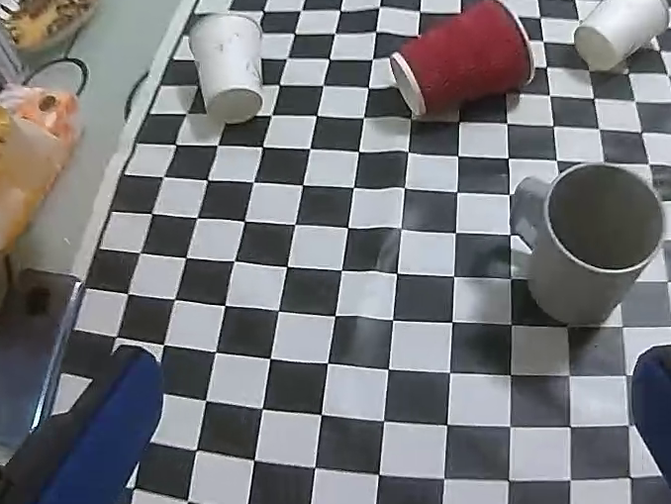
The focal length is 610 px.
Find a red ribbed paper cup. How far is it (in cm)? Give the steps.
Location: (474, 55)
Endpoints: (401, 93), (524, 32)
Apparent size = √((524 − 401)² + (93 − 32)²) = 137 px
Actual size ≈ 12.0 cm
Distance = focal length × actual size ÷ apparent size = 610 × 12.0 ÷ 137 = 53.4 cm
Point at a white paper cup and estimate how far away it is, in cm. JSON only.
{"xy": [227, 42], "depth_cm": 54.1}
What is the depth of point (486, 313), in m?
0.445
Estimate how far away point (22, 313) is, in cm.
44.3
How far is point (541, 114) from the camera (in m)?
0.554
